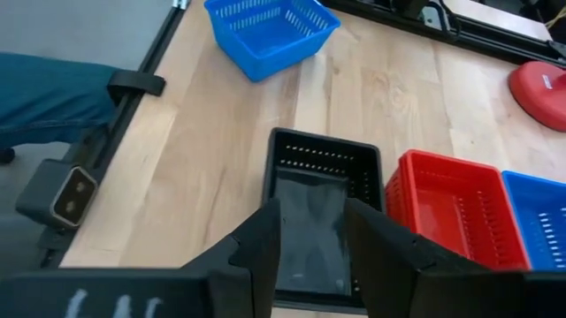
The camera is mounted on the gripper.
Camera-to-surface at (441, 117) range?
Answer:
431 mm
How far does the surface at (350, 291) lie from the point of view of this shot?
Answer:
270 mm
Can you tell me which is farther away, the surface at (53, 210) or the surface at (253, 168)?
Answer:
The surface at (253, 168)
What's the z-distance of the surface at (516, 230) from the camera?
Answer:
271 mm
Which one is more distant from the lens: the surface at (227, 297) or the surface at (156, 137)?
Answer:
The surface at (156, 137)
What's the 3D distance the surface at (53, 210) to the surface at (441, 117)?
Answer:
478 mm
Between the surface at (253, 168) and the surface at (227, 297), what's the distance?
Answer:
283 mm
